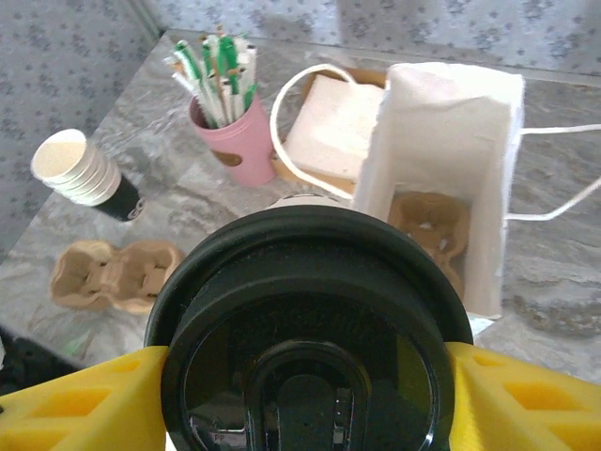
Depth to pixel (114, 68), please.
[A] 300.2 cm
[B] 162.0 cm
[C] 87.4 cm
C

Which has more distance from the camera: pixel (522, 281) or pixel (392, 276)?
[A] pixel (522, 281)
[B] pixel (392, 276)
A

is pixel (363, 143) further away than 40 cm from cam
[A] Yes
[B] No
A

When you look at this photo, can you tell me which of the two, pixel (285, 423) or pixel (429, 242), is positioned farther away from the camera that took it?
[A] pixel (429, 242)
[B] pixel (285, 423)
A

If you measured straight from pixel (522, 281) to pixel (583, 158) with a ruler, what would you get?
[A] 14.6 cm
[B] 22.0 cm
B

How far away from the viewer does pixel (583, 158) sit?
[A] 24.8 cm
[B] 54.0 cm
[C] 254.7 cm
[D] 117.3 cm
B

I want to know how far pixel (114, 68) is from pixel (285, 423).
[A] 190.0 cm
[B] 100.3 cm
B

